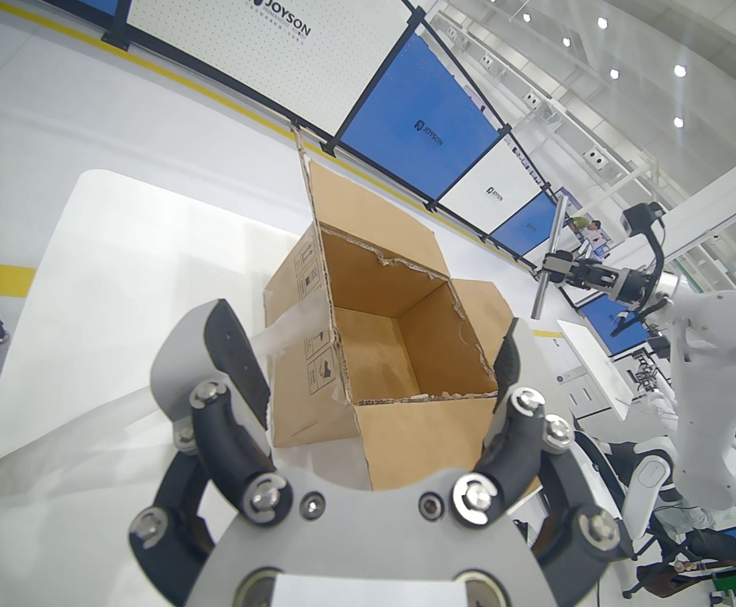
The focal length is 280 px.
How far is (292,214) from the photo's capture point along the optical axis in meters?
1.641

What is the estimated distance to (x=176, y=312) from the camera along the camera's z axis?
1.154ft

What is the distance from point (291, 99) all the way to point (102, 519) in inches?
97.65

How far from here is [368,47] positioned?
1.872 metres

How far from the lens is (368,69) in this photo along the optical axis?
199.5 cm

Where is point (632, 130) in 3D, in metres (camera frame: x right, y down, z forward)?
(4.690, -3.083, 4.570)

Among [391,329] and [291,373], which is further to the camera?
[391,329]

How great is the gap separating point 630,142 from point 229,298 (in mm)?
7066

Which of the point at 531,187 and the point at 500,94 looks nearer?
the point at 531,187

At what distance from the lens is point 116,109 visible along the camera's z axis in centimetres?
121.2

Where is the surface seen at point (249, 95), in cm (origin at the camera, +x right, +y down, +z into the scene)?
(-82.4, -144.6, 192.6)

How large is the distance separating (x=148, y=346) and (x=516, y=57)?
6818 millimetres

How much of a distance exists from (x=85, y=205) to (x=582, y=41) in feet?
22.635

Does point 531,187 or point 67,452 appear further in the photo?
point 531,187

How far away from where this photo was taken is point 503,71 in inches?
172.45

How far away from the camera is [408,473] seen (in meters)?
0.239

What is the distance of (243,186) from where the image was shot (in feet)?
4.900

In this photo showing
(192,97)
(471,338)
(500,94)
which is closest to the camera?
(471,338)

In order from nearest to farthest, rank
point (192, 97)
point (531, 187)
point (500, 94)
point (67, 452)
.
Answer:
point (67, 452) < point (192, 97) < point (531, 187) < point (500, 94)

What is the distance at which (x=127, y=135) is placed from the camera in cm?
117.7

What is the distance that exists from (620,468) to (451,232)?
2.598 metres

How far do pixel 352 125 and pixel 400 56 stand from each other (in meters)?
0.586

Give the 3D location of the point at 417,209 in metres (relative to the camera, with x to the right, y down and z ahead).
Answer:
(0.528, -1.003, 3.005)
